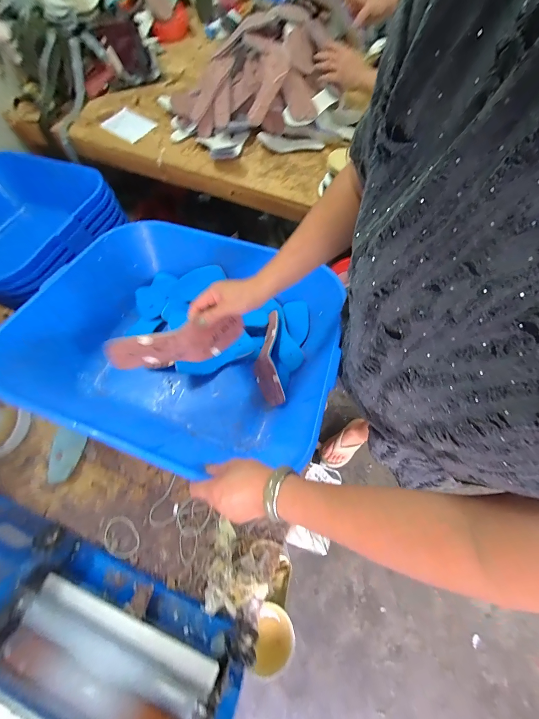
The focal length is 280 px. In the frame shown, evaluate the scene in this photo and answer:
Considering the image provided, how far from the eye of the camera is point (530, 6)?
123 millimetres

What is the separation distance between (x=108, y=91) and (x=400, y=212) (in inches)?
57.75

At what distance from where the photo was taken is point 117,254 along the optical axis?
27.07 inches

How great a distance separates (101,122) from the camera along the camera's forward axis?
1.03 meters

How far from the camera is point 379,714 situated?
956mm

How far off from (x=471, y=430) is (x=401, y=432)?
0.410 feet

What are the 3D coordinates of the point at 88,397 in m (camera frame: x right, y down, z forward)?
(-0.392, 0.083, 0.611)

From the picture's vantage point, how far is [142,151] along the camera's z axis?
97.1 cm

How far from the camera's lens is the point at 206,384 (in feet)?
2.18

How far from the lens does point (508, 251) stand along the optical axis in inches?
6.52

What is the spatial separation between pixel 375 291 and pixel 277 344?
433mm

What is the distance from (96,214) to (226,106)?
22.35 inches

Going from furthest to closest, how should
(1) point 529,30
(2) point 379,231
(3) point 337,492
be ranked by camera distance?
(3) point 337,492
(2) point 379,231
(1) point 529,30

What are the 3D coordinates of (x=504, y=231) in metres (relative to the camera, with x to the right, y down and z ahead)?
(0.136, -0.074, 0.163)

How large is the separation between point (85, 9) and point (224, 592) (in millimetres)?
1846

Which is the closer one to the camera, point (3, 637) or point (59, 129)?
point (3, 637)

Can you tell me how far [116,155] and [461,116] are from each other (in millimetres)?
1221

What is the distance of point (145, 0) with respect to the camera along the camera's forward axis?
118.1 cm

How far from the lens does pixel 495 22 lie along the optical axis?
133mm

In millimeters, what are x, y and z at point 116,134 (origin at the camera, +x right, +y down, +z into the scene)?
(-552, -811, 1016)

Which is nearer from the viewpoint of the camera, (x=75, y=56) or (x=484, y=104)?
(x=484, y=104)

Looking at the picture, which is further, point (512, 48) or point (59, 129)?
point (59, 129)

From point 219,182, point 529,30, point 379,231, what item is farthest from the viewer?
point 219,182
